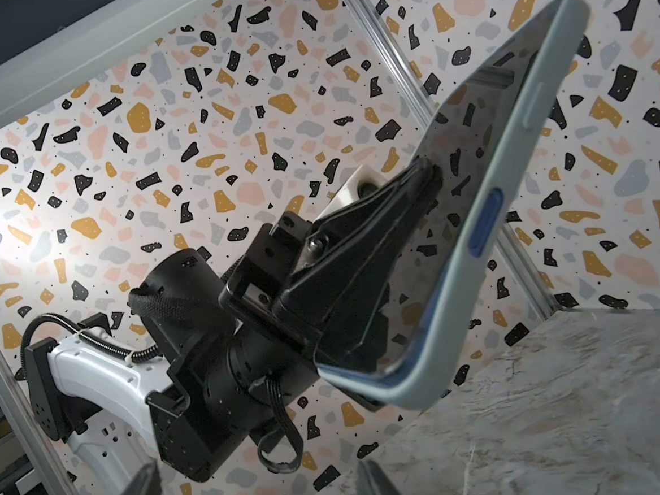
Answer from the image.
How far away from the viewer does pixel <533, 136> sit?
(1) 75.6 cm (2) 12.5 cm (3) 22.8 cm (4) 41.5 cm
2
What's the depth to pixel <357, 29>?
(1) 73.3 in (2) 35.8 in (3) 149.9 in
2
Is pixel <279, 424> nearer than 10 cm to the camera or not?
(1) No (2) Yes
1
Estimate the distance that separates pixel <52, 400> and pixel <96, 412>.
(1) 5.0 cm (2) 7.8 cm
1
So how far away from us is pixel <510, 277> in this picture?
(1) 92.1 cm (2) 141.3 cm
1
